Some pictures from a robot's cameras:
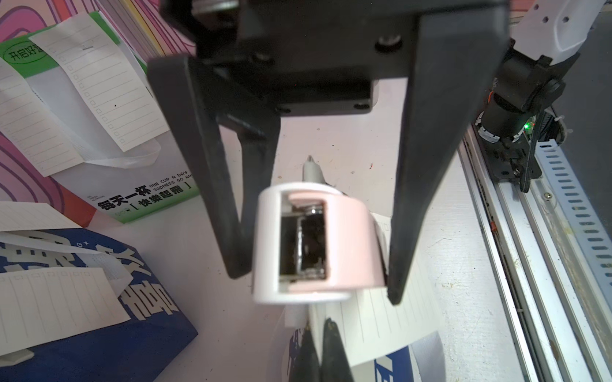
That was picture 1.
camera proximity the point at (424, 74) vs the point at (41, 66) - the point at (424, 74)
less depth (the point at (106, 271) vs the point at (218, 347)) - the point at (106, 271)
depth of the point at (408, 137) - 0.072 m
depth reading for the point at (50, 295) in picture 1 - 0.222 m
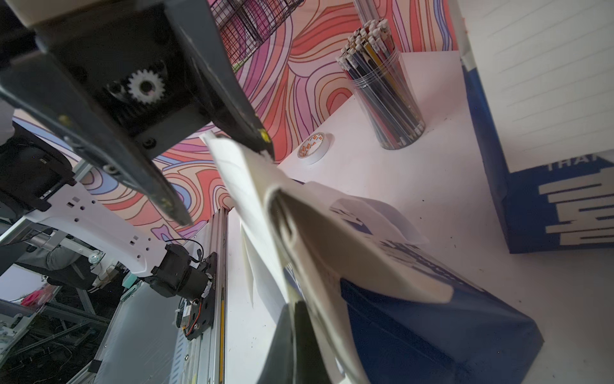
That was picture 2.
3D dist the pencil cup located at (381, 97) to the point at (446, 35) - 0.305 m
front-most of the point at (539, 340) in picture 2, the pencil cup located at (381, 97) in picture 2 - the point at (539, 340) in picture 2
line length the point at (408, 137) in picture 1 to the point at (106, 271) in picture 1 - 0.355 m
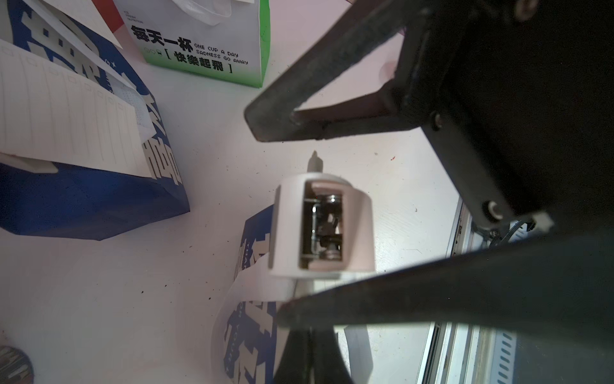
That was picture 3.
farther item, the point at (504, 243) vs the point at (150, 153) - the point at (150, 153)
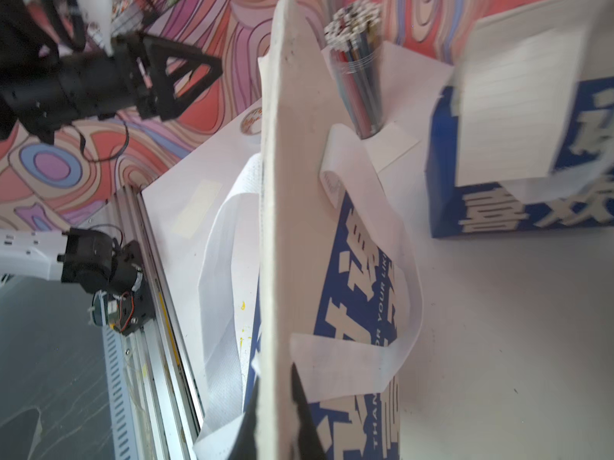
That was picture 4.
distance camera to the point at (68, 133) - 0.535 m
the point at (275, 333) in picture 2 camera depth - 0.075 m
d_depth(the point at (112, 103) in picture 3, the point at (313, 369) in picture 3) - 0.122 m
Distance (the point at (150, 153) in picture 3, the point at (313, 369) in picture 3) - 0.286 m
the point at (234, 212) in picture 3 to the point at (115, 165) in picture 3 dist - 0.178 m
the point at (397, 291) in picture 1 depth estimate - 0.089 m
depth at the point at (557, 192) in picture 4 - 0.291 m
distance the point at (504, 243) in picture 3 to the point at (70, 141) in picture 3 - 0.224 m
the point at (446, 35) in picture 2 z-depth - 0.484 m
